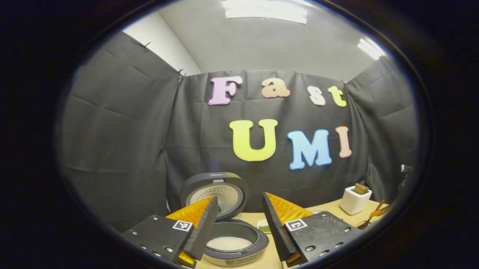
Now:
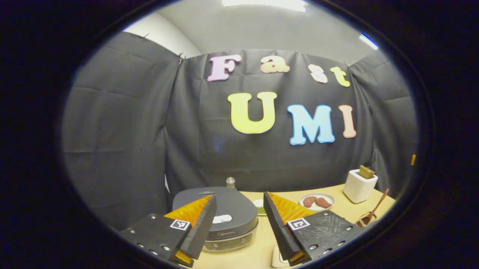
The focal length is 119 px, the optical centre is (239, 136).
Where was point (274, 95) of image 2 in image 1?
[275, 122]
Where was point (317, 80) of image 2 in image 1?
[315, 103]
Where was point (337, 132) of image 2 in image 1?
[334, 154]
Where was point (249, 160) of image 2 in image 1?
[251, 185]
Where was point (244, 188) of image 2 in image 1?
[246, 210]
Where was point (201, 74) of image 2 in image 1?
[201, 95]
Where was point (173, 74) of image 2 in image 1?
[173, 93]
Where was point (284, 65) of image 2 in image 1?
[285, 88]
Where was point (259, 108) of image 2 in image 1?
[261, 136]
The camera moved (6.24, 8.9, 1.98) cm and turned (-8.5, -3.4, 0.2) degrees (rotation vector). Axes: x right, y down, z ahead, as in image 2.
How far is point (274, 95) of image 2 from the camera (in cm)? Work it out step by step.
Same point in image 1: (275, 122)
Lens distortion: too large to triangulate
Depth by eye ≈ 78.6 cm
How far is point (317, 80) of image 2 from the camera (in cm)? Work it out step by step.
Same point in image 1: (315, 103)
Lens distortion: too large to triangulate
Depth by eye ≈ 75.5 cm
